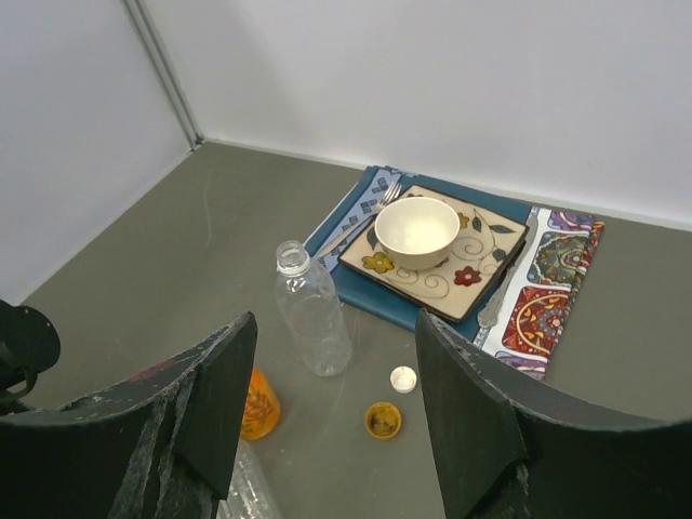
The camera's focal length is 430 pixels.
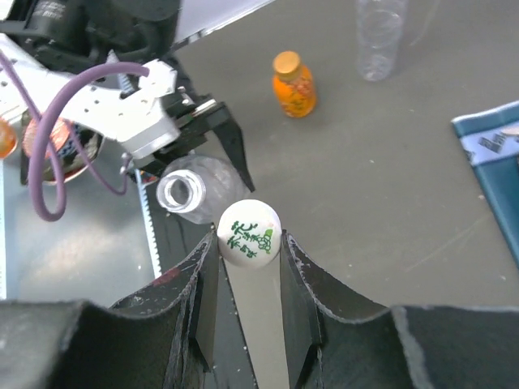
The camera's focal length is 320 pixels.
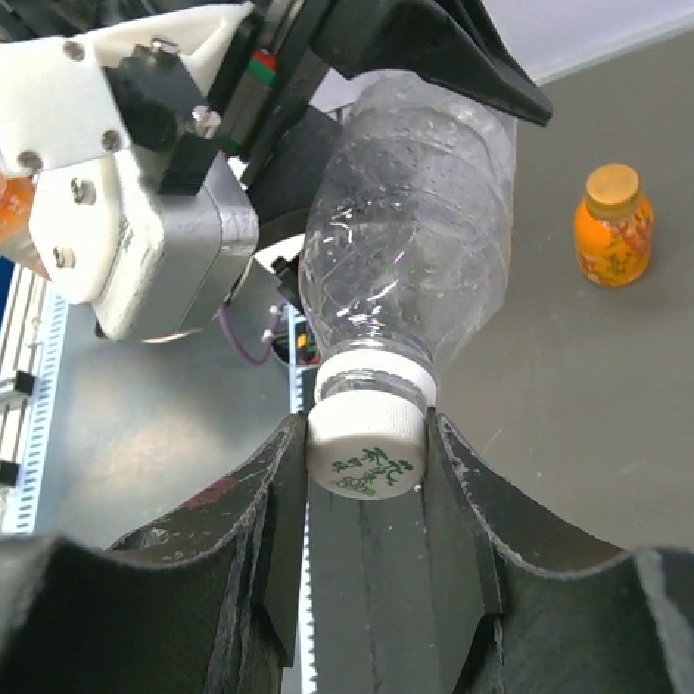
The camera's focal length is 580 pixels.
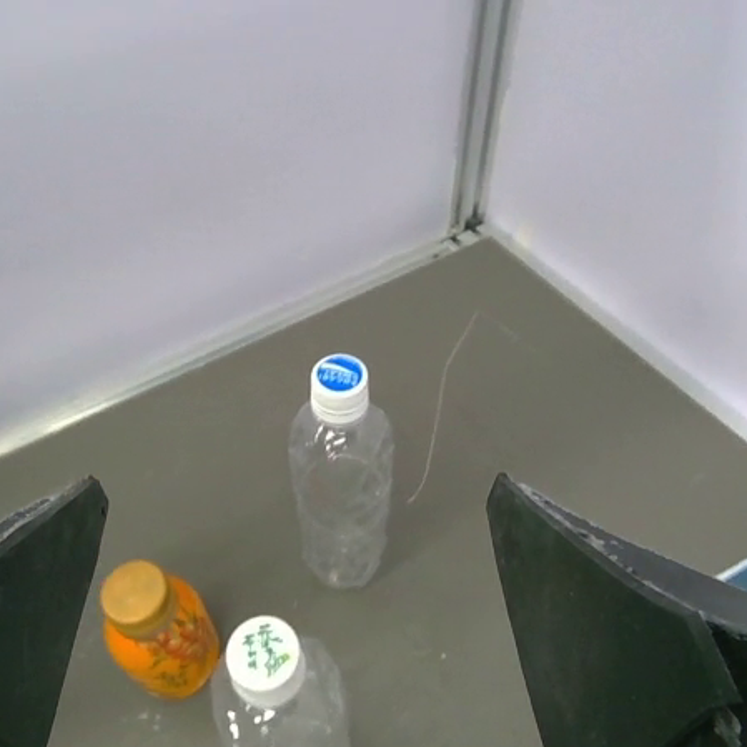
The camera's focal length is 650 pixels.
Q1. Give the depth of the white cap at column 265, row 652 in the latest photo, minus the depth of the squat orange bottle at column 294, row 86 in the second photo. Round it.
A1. -0.23 m

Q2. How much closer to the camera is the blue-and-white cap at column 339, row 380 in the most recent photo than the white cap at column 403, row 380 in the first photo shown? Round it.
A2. 0.17 m

